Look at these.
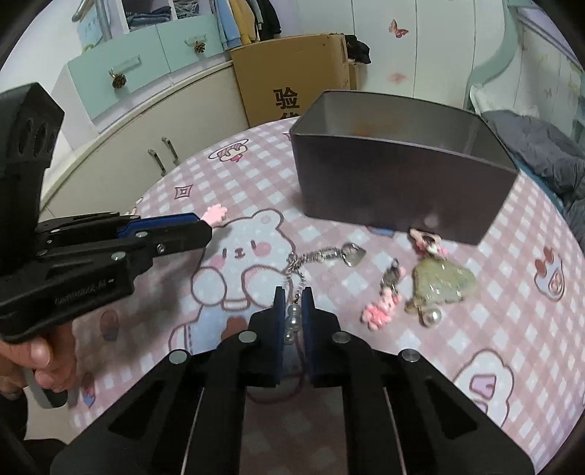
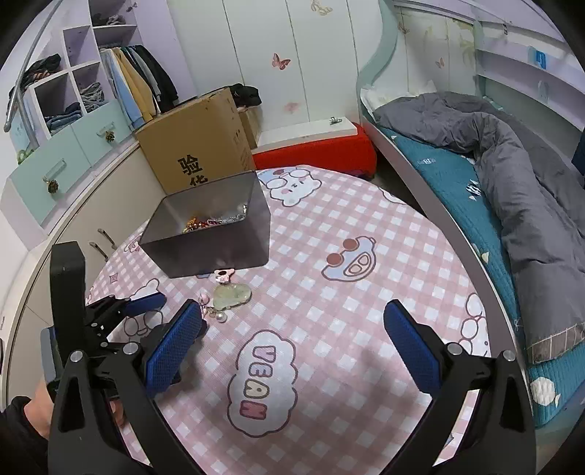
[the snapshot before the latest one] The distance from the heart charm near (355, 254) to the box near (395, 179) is 0.054 m.
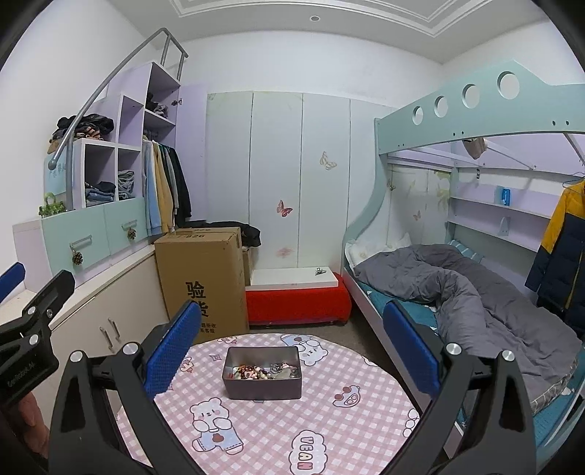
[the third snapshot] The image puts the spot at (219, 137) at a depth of 1.562 m.
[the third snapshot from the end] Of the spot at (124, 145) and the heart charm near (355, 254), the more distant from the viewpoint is the spot at (124, 145).
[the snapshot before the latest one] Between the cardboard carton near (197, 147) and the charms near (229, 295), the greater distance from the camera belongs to the cardboard carton.
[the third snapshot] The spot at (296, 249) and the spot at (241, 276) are 0.633 m apart.
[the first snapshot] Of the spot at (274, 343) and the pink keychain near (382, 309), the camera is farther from the pink keychain near (382, 309).
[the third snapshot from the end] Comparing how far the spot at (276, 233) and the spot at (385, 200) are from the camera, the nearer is the spot at (385, 200).
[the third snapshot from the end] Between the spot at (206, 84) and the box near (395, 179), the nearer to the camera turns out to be the box near (395, 179).
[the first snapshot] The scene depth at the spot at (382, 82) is 1.124 m.
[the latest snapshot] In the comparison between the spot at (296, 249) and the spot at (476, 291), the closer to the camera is the spot at (476, 291).
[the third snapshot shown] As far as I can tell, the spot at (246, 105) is 1.524 m from the camera.
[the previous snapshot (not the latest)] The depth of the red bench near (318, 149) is 1.284 m.
